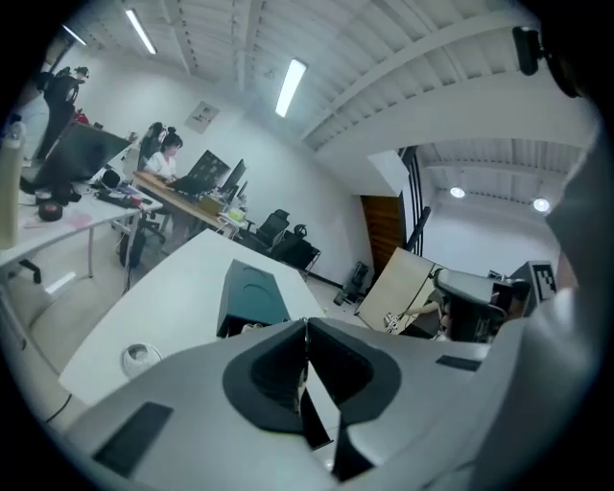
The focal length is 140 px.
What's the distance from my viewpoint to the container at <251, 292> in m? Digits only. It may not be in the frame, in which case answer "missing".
0.37
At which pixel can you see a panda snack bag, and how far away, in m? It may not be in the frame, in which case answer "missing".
missing
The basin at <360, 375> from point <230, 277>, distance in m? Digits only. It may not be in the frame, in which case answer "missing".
missing
